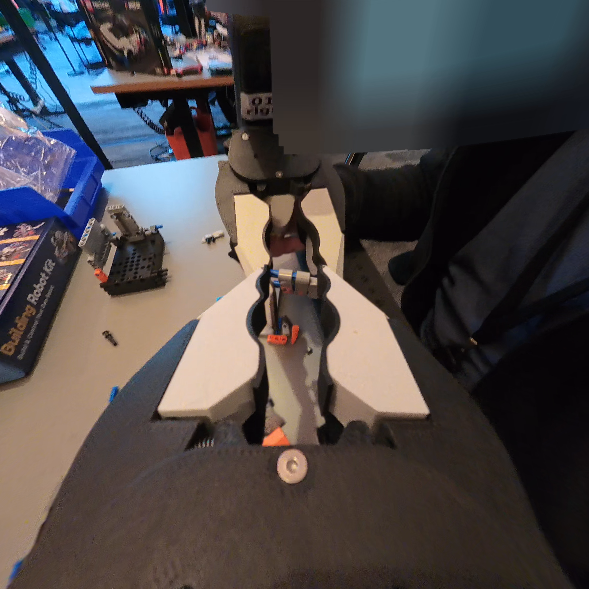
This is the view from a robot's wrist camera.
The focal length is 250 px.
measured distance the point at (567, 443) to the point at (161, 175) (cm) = 71
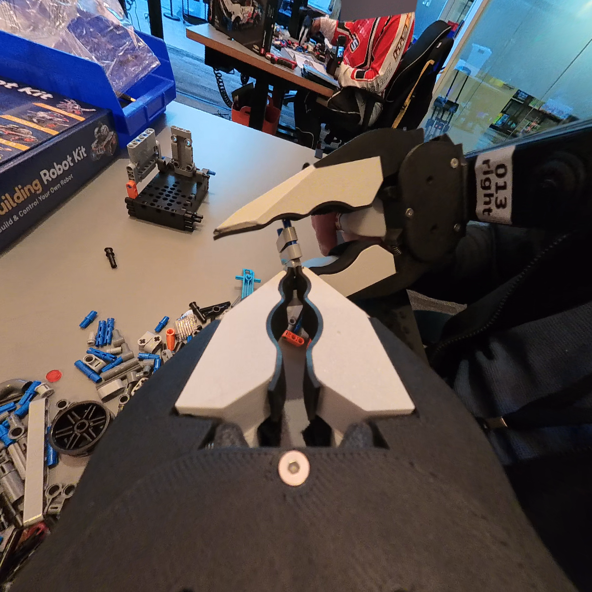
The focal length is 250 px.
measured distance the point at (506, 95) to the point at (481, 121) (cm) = 33
